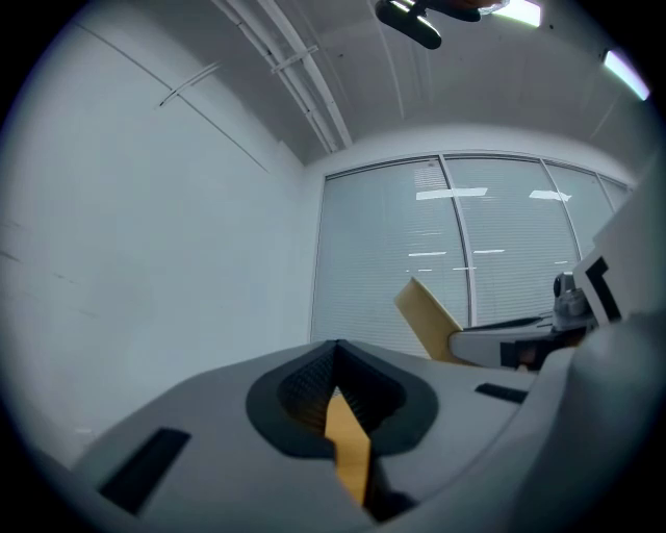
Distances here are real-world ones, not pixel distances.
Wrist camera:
point-to-point distance the point at <334, 126>–the point at <187, 250>: 1464 mm
farther of the point at <378, 250> and the point at <187, 250>: The point at <378, 250>
lens-to-point at <334, 126> distance: 1124 mm
